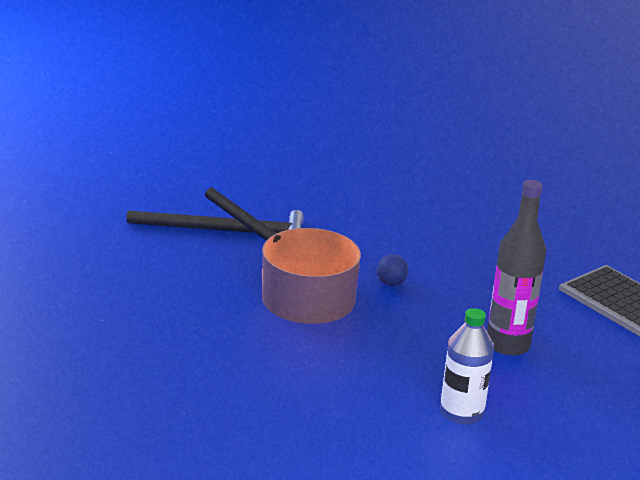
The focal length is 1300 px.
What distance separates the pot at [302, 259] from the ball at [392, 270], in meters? Around 0.16 m
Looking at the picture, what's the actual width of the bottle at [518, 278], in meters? Around 0.07 m
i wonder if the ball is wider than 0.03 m Yes
